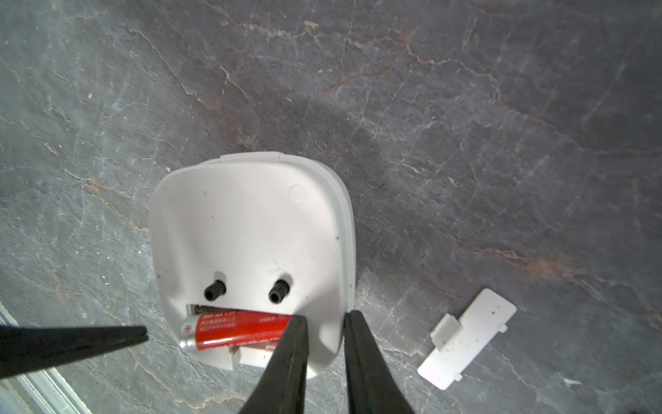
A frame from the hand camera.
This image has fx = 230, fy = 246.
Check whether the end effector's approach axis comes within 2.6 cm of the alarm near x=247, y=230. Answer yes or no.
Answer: No.
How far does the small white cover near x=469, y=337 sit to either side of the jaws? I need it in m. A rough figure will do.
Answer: Right 0.07 m.
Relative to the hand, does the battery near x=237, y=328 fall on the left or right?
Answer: Left.
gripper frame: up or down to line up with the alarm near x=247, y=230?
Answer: Up.
